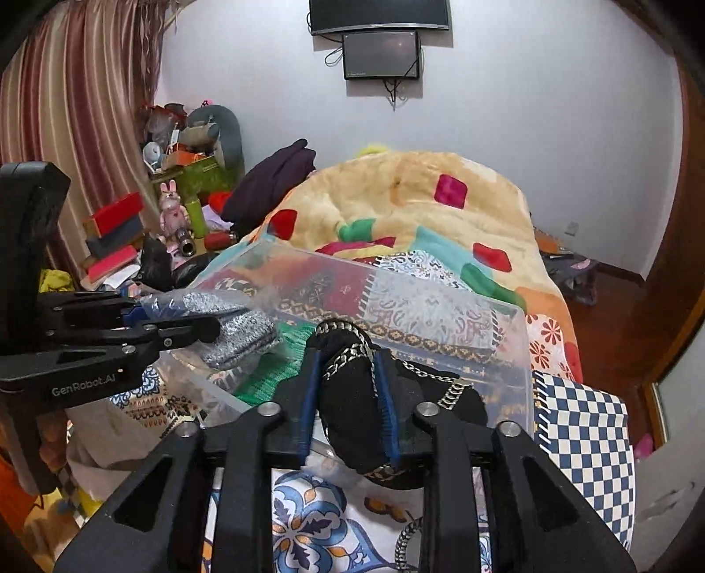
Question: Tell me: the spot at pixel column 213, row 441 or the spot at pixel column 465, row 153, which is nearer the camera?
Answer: the spot at pixel column 213, row 441

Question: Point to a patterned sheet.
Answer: column 304, row 519

